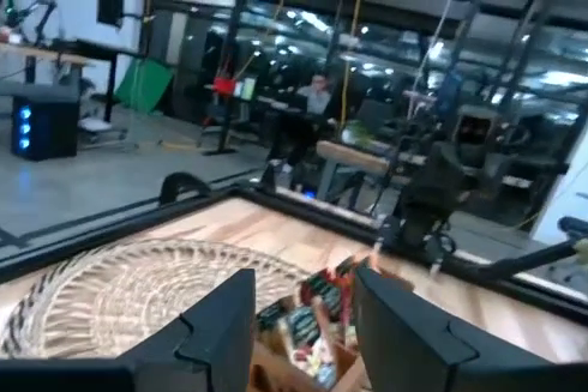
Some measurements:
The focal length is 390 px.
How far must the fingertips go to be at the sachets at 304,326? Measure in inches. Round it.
8 inches
